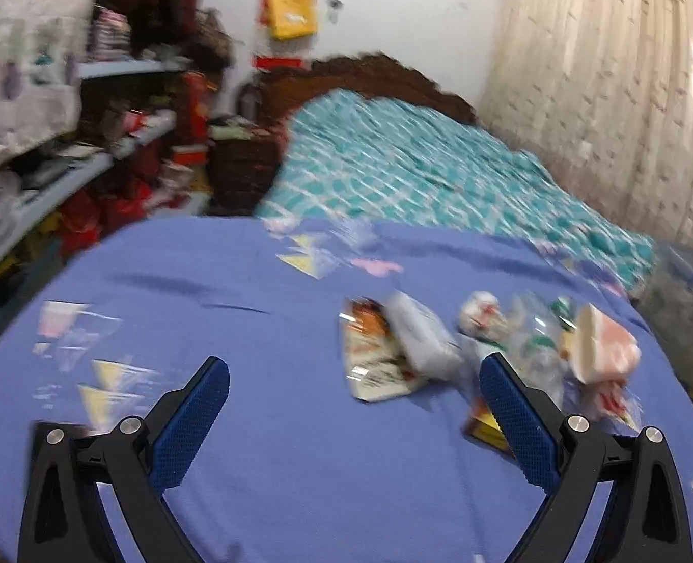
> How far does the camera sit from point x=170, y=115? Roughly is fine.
~1466 millimetres.
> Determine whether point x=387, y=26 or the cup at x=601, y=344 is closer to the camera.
The cup at x=601, y=344.
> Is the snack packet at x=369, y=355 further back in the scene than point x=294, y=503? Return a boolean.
True
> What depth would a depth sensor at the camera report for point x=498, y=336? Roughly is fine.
~337 millimetres.
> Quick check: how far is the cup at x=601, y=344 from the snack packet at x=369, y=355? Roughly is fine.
~261 millimetres.
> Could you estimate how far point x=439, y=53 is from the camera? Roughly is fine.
~1866 millimetres.
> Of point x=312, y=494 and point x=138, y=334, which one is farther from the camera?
Point x=138, y=334.
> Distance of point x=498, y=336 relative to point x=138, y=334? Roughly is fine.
~420 millimetres.
